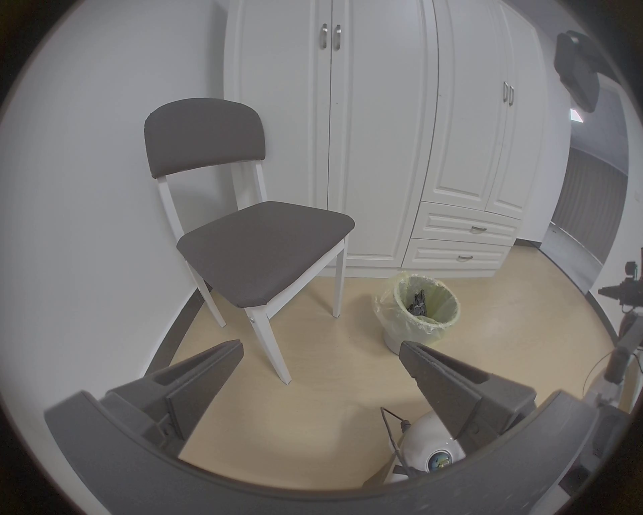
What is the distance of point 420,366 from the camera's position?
6.6 cm

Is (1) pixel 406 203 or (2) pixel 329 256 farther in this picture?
(1) pixel 406 203

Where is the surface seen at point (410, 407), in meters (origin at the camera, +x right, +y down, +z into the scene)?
(0.281, 0.471, 0.404)

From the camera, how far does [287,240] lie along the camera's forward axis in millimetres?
370

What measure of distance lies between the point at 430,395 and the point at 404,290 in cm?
56.6

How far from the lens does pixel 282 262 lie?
30.5 centimetres

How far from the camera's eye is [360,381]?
0.50 metres

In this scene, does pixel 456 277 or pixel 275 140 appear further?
pixel 456 277

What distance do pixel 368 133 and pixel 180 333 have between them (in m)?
1.07

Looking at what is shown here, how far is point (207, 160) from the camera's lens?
1.279ft

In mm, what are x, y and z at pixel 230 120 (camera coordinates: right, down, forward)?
(-275, -417, 397)

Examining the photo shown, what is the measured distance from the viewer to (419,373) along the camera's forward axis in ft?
0.21

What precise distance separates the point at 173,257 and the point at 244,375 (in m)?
0.52

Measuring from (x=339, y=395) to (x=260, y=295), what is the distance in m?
0.46

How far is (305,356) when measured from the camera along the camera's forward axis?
569mm

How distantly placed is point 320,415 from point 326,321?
0.36 m

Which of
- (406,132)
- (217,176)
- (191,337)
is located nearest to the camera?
(406,132)

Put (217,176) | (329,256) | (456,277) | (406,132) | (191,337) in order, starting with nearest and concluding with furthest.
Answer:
1. (329,256)
2. (406,132)
3. (191,337)
4. (217,176)
5. (456,277)

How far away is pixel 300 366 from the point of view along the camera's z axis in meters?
0.54

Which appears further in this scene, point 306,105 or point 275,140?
point 275,140

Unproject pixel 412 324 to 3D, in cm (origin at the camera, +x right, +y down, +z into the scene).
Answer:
(25.0, 18.1, 42.9)

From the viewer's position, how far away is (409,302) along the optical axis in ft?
1.94

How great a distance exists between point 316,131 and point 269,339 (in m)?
0.65
